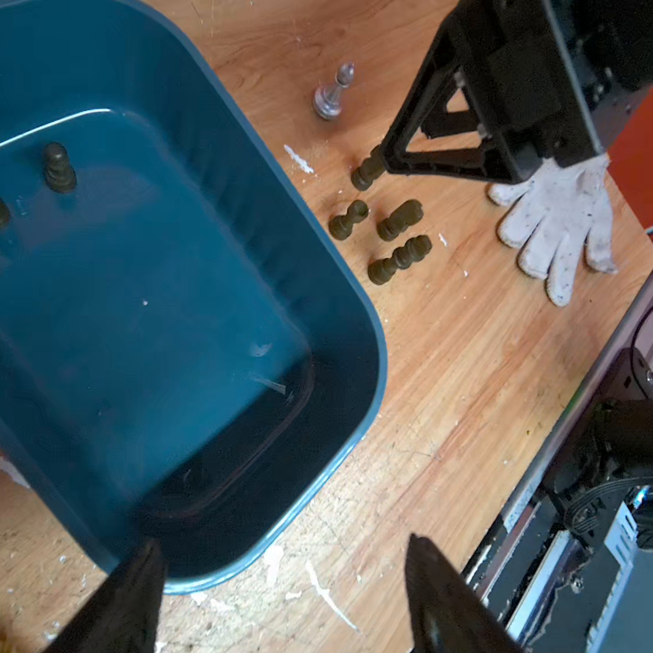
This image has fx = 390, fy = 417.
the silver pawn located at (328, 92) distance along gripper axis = 280 mm
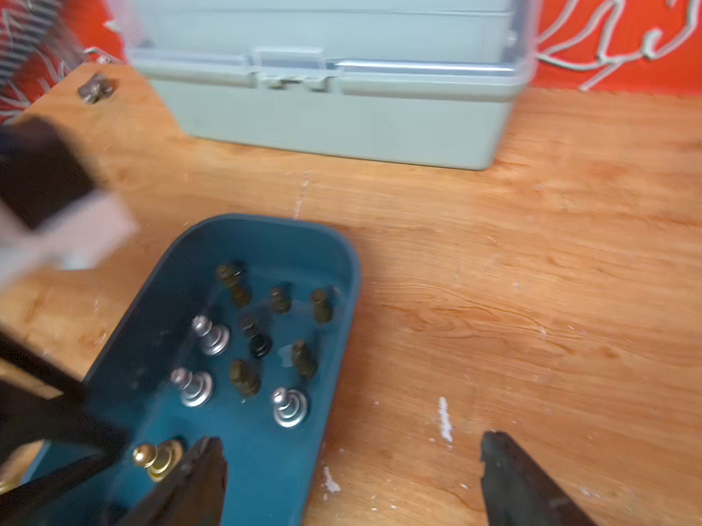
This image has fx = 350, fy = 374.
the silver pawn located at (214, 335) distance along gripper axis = 177 mm
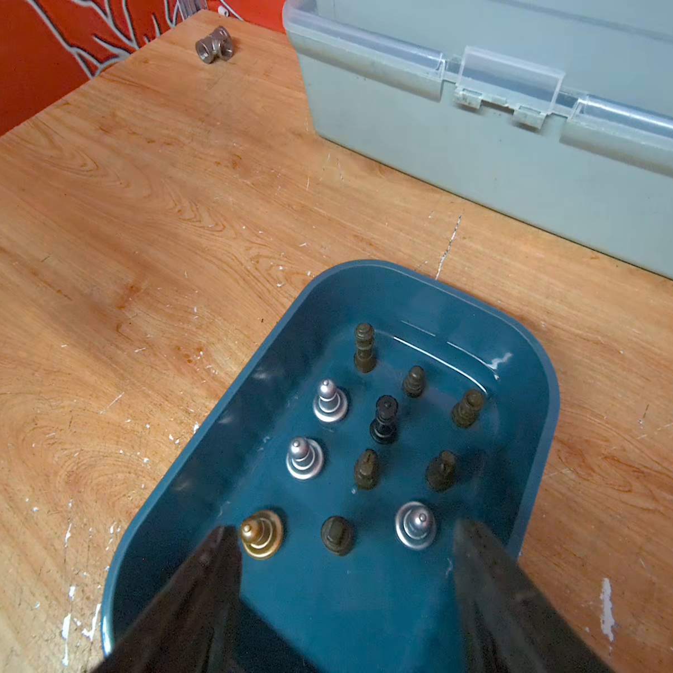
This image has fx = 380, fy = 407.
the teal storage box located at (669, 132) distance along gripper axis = 198 mm
